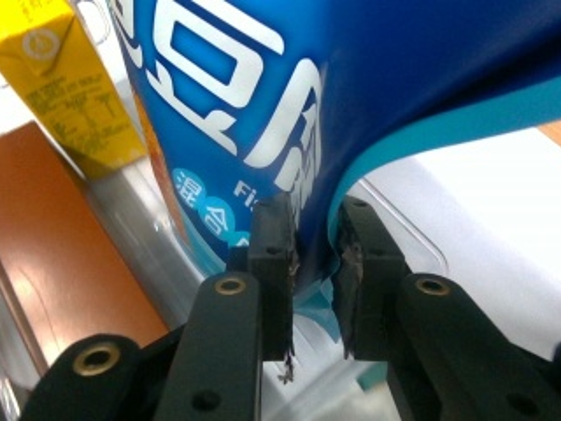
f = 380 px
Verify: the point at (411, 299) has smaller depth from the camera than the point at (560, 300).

yes

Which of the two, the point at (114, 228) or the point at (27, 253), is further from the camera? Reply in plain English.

Looking at the point at (114, 228) and the point at (27, 253), the one further back is the point at (114, 228).

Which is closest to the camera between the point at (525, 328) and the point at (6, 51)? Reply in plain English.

In this photo, of the point at (525, 328) and the point at (6, 51), the one closer to the camera is the point at (6, 51).

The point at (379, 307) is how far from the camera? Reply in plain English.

In this image, the depth of the point at (379, 307) is roughly 7.9 cm.

